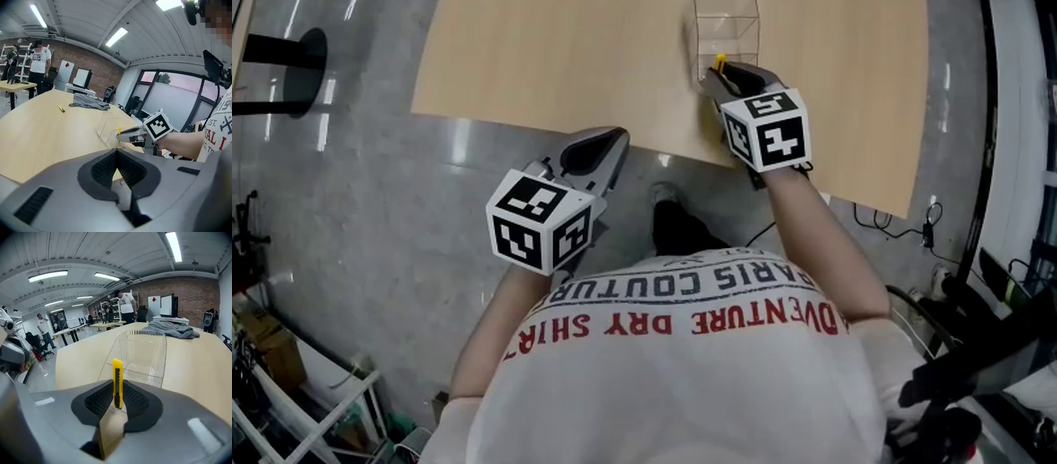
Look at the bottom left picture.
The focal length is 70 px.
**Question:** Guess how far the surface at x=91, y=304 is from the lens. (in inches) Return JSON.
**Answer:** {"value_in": 209.6}

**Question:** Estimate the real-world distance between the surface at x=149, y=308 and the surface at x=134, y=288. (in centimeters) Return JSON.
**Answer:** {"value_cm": 181.7}

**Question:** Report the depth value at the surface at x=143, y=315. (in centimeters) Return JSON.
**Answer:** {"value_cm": 254.9}

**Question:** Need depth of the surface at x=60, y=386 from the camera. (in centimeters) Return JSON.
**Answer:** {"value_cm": 20.5}

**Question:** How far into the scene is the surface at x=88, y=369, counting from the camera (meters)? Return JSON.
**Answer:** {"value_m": 0.268}

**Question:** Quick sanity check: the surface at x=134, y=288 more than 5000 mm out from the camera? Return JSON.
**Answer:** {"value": false}

